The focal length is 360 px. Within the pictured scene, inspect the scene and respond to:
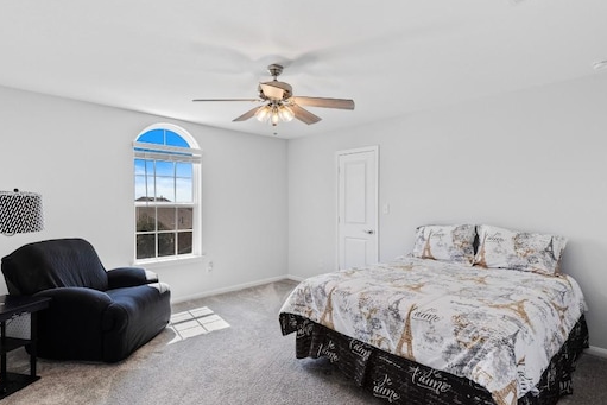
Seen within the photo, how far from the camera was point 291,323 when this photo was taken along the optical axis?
9.77 ft

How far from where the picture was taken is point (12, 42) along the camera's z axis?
2.40 m

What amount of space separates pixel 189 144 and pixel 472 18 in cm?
374

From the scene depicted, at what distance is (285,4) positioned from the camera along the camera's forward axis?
198 cm

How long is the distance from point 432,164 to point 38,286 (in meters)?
4.15

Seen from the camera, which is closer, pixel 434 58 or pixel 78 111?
pixel 434 58

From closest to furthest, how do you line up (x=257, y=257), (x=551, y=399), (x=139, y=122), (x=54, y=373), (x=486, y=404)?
(x=486, y=404) < (x=551, y=399) < (x=54, y=373) < (x=139, y=122) < (x=257, y=257)

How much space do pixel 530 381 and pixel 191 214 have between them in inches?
163

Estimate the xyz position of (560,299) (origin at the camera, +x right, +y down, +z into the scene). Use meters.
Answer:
(1.83, 0.70, 2.63)

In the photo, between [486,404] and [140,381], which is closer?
[486,404]

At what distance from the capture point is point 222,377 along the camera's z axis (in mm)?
2696

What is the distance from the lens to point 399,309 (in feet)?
7.61

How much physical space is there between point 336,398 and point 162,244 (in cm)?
313

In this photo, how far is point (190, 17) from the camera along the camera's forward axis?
210 cm

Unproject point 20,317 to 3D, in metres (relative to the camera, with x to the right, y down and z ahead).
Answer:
(-2.14, 0.87, 2.62)

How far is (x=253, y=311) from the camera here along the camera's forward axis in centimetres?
426

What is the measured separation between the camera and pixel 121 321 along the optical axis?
2.84m

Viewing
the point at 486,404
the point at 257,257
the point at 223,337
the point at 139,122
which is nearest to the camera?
the point at 486,404

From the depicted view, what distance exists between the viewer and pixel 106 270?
12.8 feet

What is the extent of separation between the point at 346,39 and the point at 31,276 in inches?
123

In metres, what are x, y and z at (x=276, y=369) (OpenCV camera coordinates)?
(-0.22, 1.33, 2.83)

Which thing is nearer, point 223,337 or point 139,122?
point 223,337

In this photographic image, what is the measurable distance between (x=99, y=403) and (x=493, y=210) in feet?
12.6
